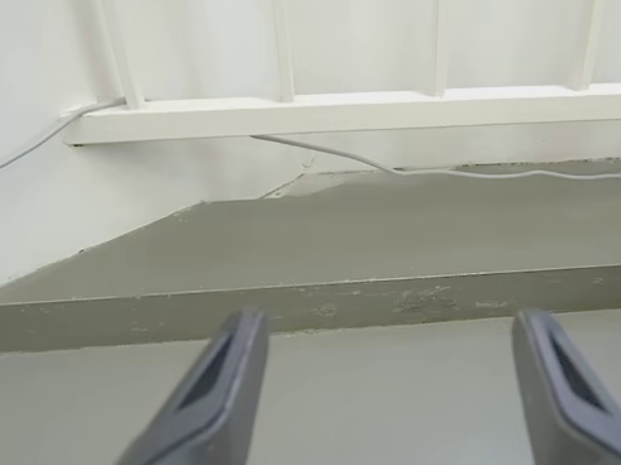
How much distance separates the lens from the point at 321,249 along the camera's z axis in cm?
83.4

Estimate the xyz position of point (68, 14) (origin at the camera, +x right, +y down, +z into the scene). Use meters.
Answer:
(-0.273, -0.247, 0.752)

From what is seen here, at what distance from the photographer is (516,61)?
3.265ft

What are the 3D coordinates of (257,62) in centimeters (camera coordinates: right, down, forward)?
(-7.7, -25.4, 96.5)

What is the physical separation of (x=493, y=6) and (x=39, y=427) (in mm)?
849

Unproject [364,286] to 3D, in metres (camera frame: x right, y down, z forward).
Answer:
(0.068, 0.067, 0.767)

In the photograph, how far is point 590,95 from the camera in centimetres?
78.1

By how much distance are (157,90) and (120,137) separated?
0.333 ft

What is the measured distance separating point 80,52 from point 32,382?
0.397 m

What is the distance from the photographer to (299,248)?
2.767 ft

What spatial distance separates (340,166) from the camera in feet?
3.467

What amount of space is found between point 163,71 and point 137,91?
0.087 metres

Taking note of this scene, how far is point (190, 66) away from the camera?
89.0 centimetres

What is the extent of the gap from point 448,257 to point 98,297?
44.1 centimetres

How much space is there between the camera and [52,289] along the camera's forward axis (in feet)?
2.600

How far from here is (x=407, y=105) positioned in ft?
2.574

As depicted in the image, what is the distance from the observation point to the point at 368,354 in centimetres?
75.1

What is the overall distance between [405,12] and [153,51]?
0.379 m
